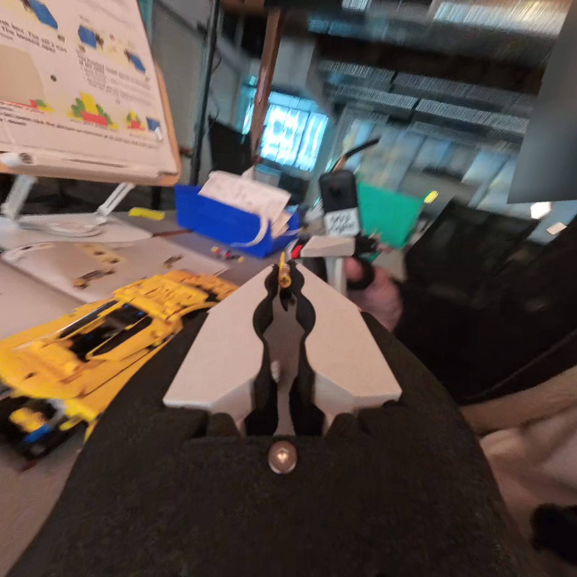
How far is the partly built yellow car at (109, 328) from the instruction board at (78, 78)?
My estimate is 15.5 inches.
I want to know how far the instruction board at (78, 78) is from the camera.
About 13.8 inches.
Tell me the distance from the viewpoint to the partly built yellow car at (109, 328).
About 8.4 inches.
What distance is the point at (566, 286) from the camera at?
The point at (566, 286) sits about 8.7 inches away.
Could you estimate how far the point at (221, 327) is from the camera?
About 3.4 inches from the camera.
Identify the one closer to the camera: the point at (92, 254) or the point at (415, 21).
It's the point at (92, 254).
